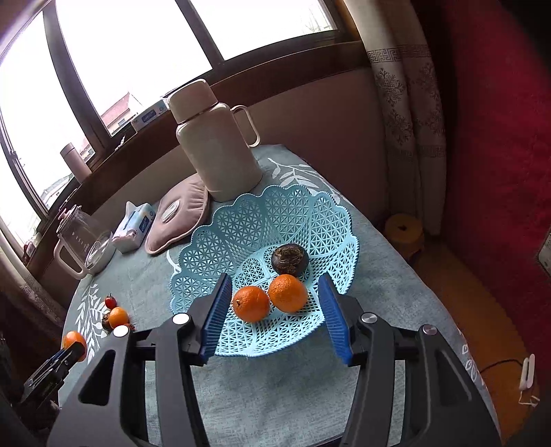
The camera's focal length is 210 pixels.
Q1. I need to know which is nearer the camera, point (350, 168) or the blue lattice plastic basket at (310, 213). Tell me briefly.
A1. It looks like the blue lattice plastic basket at (310, 213) is nearer.

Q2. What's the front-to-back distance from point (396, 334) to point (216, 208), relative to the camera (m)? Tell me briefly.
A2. That's about 0.351 meters.

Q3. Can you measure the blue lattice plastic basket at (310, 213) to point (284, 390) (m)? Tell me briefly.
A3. They're about 0.203 meters apart.

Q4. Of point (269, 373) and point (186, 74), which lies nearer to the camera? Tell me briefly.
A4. Point (269, 373) is closer.

